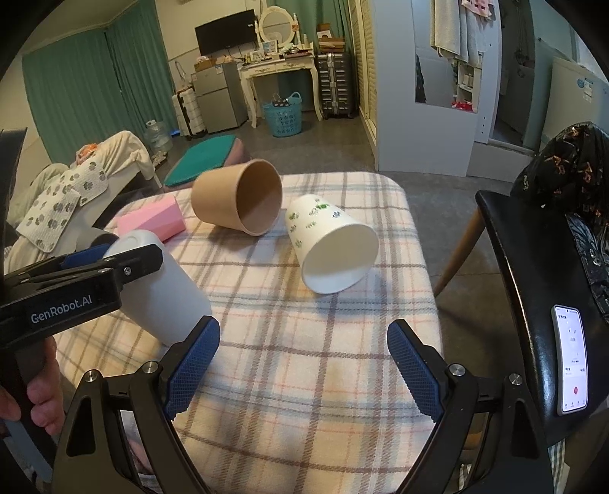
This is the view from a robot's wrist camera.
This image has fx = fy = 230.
[INFO] leaf-print cup (x, y): (331,243)
